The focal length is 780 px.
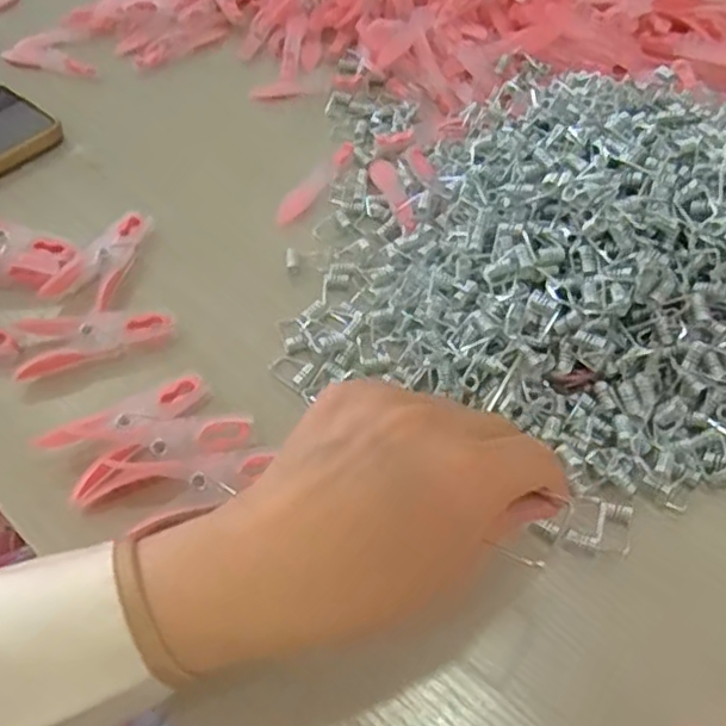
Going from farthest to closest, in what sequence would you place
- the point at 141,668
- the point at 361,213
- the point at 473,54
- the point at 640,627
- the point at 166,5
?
1. the point at 166,5
2. the point at 473,54
3. the point at 361,213
4. the point at 640,627
5. the point at 141,668

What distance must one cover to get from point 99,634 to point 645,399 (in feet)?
0.817

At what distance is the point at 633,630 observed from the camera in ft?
1.028

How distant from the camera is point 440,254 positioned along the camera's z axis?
40.6cm

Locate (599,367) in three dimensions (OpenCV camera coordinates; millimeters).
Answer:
(110, 2, 364)

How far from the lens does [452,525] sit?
0.812 feet

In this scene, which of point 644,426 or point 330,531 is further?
point 644,426

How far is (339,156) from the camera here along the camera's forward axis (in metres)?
0.484

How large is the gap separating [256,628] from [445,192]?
26.4 centimetres

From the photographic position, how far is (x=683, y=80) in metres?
0.463

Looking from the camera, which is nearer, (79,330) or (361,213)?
(79,330)

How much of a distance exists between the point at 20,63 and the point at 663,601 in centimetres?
52.6

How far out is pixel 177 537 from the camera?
0.851 feet

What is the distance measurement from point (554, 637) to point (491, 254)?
0.182 m

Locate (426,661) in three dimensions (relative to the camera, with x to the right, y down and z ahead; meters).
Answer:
(0.025, 0.117, 0.306)

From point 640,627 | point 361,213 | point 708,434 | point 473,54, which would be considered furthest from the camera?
point 473,54

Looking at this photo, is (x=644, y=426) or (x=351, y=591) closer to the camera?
(x=351, y=591)

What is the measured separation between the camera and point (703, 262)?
0.363 meters

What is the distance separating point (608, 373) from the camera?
0.364m

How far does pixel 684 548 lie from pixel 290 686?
0.571ft

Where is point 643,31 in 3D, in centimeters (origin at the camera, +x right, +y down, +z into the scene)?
(18.7, -22.1, 52.0)

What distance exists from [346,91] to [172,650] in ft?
1.316

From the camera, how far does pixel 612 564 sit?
33.0cm
